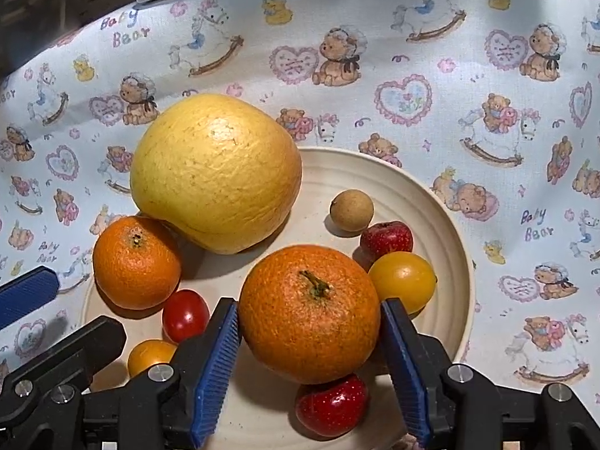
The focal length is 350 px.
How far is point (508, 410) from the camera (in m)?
0.065
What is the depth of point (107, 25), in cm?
16.7
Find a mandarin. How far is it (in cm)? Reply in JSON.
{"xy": [135, 254], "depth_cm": 15.6}
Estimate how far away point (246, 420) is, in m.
0.127
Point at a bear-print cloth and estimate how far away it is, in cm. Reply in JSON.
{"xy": [504, 80], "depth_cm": 17.8}
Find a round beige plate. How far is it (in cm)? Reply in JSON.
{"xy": [258, 449], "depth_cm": 11.4}
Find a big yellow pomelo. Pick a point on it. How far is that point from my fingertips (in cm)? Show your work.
Where the fingertips would meet: pixel (313, 312), depth ~ 12.9 cm
Big yellow pomelo: pixel (214, 167), depth ~ 14.2 cm
Forward = object depth - fingertip depth = 14.2 - 12.9 = 1.3 cm
Right of the fingertips ~ -4.1 cm
Down from the fingertips ~ -5.7 cm
Total distance = sqrt(forward**2 + right**2 + down**2) = sqrt(1.3**2 + (-4.1)**2 + (-5.7)**2) = 7.1 cm
